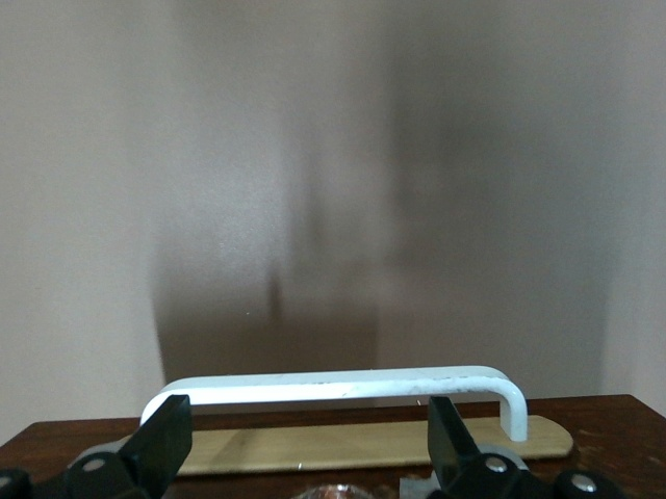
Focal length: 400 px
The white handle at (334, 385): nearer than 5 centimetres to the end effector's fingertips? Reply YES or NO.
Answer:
YES.
